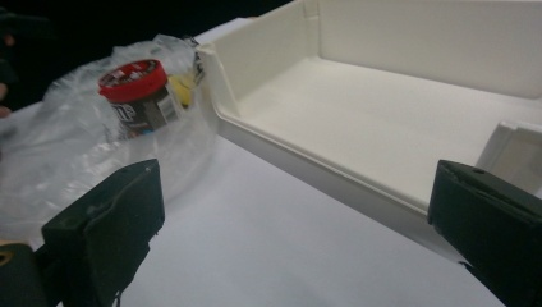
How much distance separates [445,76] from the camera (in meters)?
0.298

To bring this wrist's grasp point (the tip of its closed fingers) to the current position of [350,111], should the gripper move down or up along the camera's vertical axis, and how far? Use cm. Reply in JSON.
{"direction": "up", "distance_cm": 5.0}

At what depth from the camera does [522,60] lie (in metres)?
0.250

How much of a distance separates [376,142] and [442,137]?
5.6cm

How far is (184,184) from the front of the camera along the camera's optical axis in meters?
0.233

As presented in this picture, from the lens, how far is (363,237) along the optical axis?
189 mm

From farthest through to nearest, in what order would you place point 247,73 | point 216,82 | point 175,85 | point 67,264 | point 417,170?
point 175,85 → point 247,73 → point 216,82 → point 417,170 → point 67,264

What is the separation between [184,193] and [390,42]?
0.924 feet

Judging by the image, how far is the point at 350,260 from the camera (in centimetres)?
17.9

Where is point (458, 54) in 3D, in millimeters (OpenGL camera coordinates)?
(192, 101, -281)

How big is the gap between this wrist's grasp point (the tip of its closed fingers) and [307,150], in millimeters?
107

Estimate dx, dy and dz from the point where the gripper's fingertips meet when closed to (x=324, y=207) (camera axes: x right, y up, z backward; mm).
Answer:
(32, -35, -98)

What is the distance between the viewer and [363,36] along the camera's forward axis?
1.120ft

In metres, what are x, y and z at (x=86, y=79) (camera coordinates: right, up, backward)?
(-0.286, 0.114, -0.428)

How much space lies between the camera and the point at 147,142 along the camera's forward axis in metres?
0.246

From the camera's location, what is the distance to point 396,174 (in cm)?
21.7

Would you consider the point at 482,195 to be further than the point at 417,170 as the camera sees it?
No

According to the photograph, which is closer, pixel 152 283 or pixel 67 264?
pixel 67 264

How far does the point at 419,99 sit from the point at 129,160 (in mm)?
288

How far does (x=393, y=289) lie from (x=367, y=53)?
0.924 feet

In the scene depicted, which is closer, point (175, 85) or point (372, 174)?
point (372, 174)

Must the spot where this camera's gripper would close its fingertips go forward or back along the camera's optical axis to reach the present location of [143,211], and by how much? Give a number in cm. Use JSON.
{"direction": "back", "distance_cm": 3.7}

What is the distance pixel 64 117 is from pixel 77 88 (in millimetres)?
168

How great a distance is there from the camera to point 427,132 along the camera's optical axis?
0.813 ft

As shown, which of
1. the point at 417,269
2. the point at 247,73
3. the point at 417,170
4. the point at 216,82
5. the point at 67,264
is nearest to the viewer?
the point at 67,264

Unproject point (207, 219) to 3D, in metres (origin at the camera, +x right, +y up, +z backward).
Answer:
(-0.049, -0.052, -0.218)

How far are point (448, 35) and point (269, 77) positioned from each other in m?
0.202
